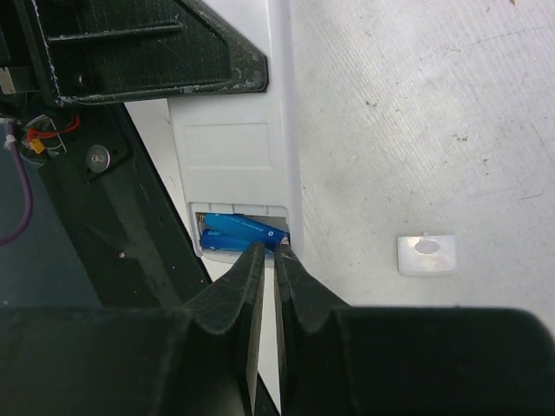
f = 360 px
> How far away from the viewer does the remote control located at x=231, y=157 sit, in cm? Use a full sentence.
From the viewpoint of this photo, the remote control located at x=231, y=157 is 14.6 centimeters away.
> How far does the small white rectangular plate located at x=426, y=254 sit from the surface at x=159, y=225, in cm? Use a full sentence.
The real-world distance between the surface at x=159, y=225 and the small white rectangular plate located at x=426, y=254 is approximately 26.0 centimeters.
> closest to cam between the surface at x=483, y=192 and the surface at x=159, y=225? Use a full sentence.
Looking at the surface at x=483, y=192 and the surface at x=159, y=225, the camera sits closer to the surface at x=483, y=192.
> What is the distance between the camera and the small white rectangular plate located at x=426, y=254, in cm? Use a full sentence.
The camera is separated from the small white rectangular plate located at x=426, y=254 by 30.8 centimeters.
